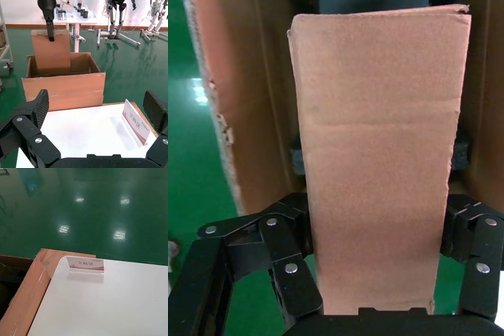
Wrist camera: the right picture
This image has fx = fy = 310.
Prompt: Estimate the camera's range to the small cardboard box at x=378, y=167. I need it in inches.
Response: 4.6 inches from the camera.

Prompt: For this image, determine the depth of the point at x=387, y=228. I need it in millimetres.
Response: Maybe 129 millimetres.

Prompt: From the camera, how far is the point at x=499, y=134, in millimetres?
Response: About 331 millimetres.

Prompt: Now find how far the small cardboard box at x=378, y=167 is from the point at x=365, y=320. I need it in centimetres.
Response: That's roughly 5.9 centimetres.

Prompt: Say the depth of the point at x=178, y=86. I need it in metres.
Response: It's 0.928 metres away.

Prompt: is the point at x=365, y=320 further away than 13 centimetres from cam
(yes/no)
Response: No.

